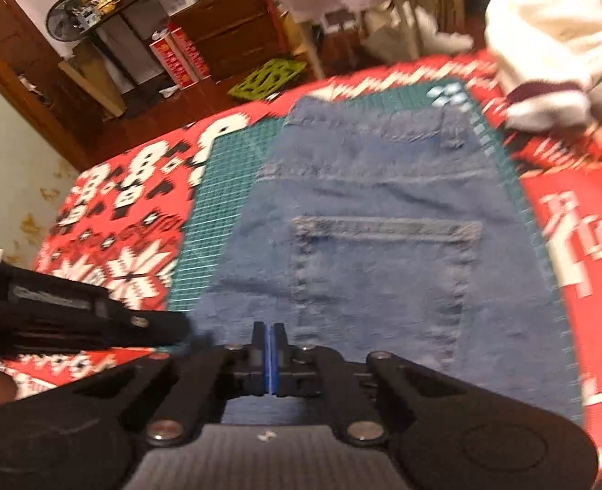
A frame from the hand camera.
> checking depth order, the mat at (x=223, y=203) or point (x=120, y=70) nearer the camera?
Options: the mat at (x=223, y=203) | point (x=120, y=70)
the mat at (x=223, y=203)
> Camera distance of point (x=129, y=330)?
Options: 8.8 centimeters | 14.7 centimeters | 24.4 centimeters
14.7 centimeters
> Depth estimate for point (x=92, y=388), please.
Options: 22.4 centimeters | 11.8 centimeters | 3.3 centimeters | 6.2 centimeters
6.2 centimeters
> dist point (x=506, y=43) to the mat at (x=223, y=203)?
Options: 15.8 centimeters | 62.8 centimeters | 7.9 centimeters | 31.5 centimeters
31.5 centimeters
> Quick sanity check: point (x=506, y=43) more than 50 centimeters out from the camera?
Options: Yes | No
No
